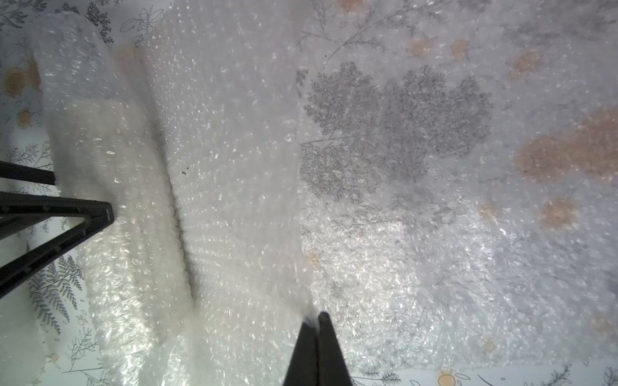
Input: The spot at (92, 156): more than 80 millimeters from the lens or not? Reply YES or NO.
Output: YES.
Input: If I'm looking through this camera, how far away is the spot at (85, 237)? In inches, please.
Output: 6.2 inches or so.
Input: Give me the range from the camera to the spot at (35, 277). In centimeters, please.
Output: 26.6 centimeters from the camera.
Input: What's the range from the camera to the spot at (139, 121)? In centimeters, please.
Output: That's 20.6 centimeters.
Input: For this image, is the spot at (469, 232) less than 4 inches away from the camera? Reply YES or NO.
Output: NO.
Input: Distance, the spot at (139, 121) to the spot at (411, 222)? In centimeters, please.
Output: Somewhere around 24.5 centimeters.
